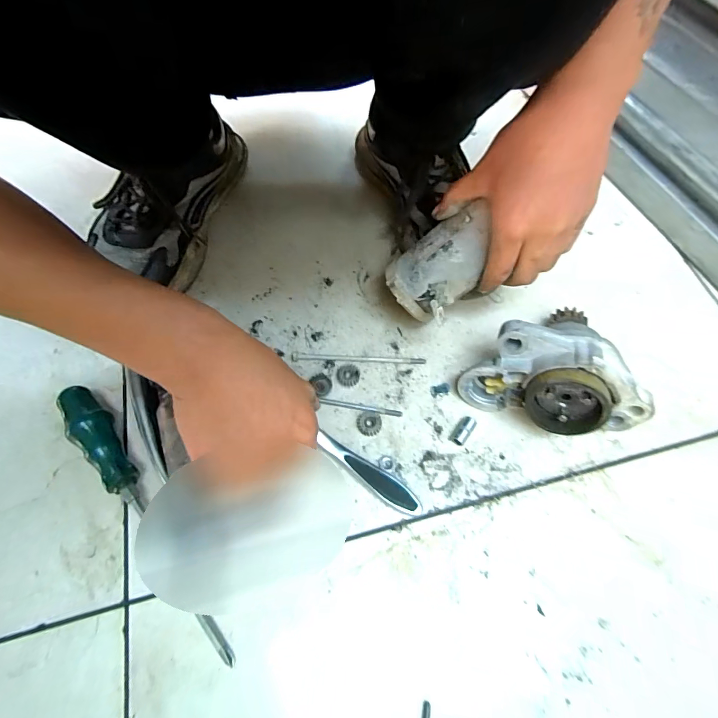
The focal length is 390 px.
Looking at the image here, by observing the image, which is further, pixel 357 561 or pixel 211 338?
pixel 357 561

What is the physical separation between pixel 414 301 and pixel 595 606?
0.903ft

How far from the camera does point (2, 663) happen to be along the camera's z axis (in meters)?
0.268

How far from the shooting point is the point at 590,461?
1.146ft

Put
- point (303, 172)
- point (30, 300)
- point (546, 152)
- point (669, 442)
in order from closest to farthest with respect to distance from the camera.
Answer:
point (30, 300) < point (546, 152) < point (669, 442) < point (303, 172)

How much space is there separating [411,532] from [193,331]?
22.5cm

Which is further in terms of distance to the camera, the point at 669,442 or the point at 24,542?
the point at 669,442

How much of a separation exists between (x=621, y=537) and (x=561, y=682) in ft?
0.380

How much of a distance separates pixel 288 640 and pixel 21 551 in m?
0.210

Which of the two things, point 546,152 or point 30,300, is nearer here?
point 30,300

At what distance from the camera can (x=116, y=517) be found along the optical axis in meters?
0.313

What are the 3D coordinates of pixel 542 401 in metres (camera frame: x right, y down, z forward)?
(0.154, 0.035, 0.332)

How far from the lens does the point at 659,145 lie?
43.8 cm

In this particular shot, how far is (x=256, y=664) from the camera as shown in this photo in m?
0.275

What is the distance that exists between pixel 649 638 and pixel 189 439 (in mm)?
360

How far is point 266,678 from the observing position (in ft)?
0.895

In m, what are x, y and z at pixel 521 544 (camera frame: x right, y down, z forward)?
(0.130, 0.149, 0.316)

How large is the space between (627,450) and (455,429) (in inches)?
6.11

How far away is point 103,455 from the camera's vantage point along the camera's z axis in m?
0.309

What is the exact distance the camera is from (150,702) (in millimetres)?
262

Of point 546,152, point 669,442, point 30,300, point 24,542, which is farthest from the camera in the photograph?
point 669,442

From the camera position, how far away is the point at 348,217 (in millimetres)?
467

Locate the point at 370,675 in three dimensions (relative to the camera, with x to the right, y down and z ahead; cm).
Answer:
(0.8, 22.3, 27.7)
